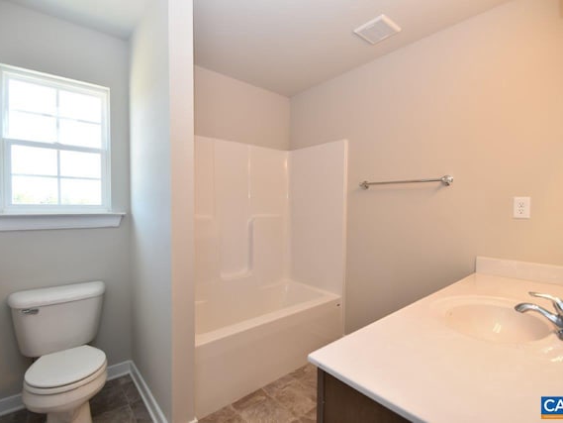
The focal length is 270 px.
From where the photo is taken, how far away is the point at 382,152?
209 cm

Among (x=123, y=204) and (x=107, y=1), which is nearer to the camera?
(x=107, y=1)

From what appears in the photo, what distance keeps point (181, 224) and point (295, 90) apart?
1985 mm

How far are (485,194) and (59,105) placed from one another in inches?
108

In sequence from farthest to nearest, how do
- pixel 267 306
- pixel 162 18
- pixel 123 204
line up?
pixel 267 306 → pixel 123 204 → pixel 162 18

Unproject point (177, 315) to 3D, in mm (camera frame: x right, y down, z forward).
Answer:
(-526, 525, 1344)

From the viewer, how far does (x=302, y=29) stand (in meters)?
1.77

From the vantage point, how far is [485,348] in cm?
76

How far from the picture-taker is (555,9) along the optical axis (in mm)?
1362

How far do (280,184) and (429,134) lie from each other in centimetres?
141

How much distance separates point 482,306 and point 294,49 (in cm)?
198

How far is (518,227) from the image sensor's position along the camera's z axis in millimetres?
1491

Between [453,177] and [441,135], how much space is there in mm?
295

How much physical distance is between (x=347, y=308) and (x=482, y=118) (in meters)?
1.70

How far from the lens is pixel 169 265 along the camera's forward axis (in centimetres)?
133

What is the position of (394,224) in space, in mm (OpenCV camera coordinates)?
(855, 98, 2034)

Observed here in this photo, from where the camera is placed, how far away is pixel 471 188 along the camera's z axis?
5.41ft

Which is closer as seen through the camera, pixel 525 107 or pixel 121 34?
pixel 525 107

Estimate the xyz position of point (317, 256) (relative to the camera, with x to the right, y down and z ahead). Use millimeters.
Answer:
(337, 424, 2542)

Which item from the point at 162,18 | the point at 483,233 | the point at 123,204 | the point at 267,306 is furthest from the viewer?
the point at 267,306

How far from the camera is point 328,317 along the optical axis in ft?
7.27

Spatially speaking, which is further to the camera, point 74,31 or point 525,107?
point 74,31

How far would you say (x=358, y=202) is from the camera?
2251mm
